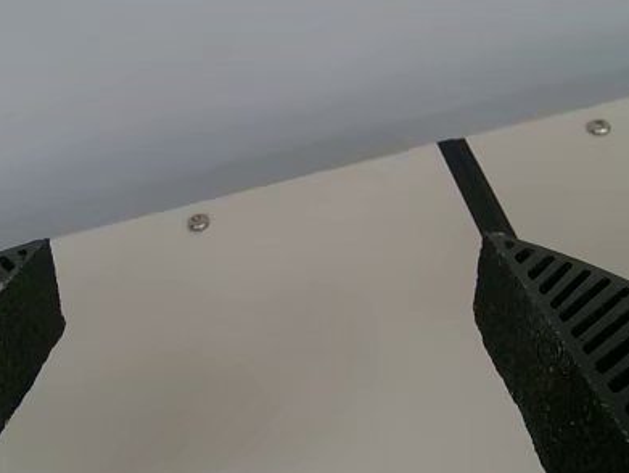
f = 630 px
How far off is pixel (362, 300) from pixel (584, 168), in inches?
About 6.2 inches.
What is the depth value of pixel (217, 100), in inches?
About 16.2 inches.
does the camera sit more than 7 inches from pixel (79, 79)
Yes.
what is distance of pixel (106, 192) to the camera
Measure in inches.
About 17.4 inches.
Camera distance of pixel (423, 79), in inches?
About 17.0 inches.
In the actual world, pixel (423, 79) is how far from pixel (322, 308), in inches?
About 7.3 inches.
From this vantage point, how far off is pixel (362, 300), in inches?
About 13.4 inches.
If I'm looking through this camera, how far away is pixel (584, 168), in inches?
About 14.7 inches.
